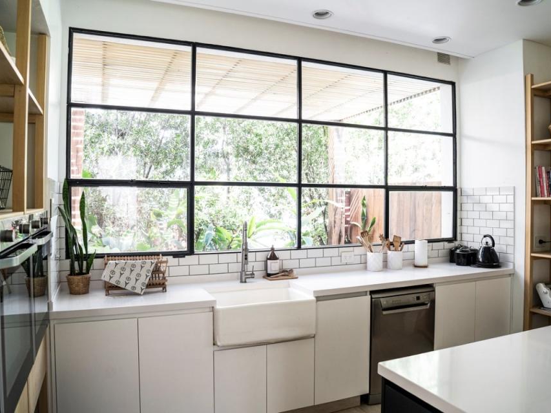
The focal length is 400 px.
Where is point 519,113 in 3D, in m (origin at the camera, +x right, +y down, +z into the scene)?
(2.20, -0.84, 3.55)

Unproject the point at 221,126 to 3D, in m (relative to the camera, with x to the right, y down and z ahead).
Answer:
(-0.44, -0.66, 3.22)

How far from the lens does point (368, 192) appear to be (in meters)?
3.98

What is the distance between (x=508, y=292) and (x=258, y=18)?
3.29m

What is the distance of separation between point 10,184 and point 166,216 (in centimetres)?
123

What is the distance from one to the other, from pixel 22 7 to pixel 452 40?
3295mm

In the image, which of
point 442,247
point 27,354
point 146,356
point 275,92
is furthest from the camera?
point 442,247

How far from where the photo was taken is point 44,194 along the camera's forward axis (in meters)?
2.04

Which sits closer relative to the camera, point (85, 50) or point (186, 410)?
point (186, 410)

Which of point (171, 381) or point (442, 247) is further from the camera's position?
point (442, 247)

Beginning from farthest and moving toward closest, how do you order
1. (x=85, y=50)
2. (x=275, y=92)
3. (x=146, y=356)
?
(x=275, y=92) > (x=85, y=50) > (x=146, y=356)

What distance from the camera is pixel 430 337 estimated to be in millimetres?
3210

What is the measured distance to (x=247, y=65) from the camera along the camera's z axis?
10.9ft

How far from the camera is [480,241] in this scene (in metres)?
3.97

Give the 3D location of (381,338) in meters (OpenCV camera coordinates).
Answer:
(0.80, 0.99, 2.97)

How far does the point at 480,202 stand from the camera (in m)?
3.97

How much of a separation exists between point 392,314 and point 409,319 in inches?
7.2

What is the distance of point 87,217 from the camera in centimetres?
281

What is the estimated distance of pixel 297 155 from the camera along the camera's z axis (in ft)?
11.1

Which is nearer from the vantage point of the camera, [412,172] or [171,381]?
[171,381]

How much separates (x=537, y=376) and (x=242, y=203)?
2539 millimetres

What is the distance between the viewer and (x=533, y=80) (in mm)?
3489

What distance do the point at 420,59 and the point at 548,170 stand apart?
5.18ft
